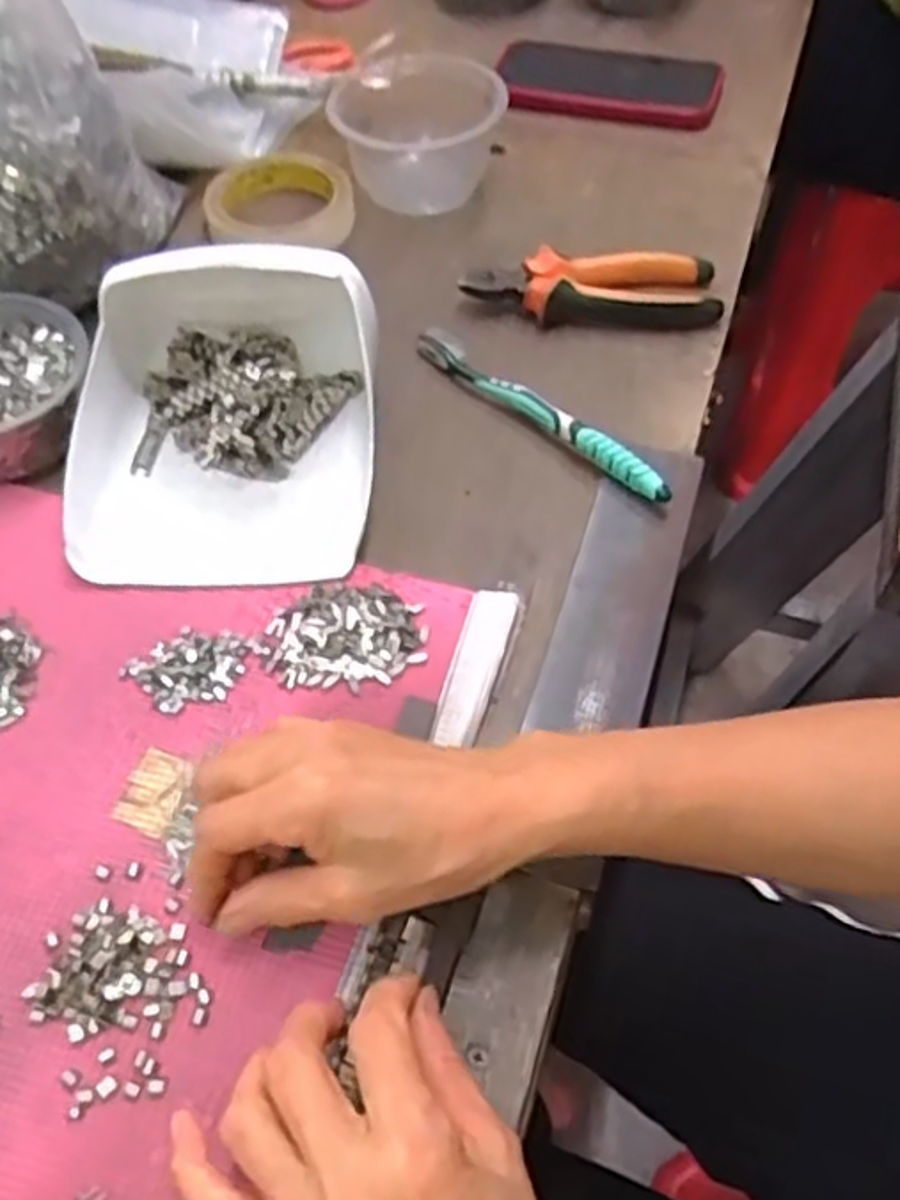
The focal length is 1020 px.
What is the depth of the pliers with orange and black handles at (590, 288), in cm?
62.3
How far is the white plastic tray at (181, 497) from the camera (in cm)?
53.0
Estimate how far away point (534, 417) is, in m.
0.557
